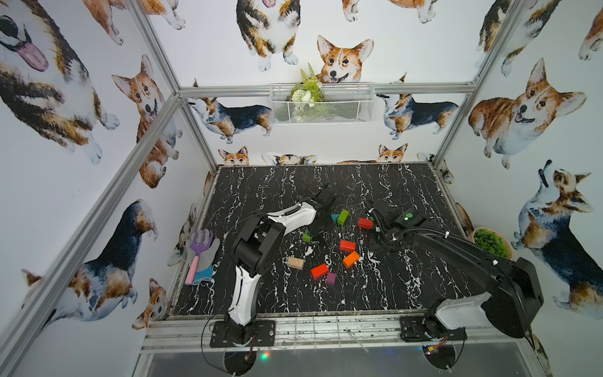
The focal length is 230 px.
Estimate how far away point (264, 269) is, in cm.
54.3
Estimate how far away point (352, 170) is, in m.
1.225
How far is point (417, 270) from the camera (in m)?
0.888
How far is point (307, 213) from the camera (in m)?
0.679
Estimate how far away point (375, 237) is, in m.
0.735
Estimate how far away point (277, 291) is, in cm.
83.8
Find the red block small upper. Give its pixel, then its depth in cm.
(365, 223), 99.3 cm
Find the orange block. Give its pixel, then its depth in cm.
(351, 259), 88.8 cm
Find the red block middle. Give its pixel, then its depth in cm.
(345, 246), 92.3 cm
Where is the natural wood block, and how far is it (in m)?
(296, 263), 0.877 m
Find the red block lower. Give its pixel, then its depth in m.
(318, 272), 0.856 m
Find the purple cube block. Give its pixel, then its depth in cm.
(332, 277), 86.2 cm
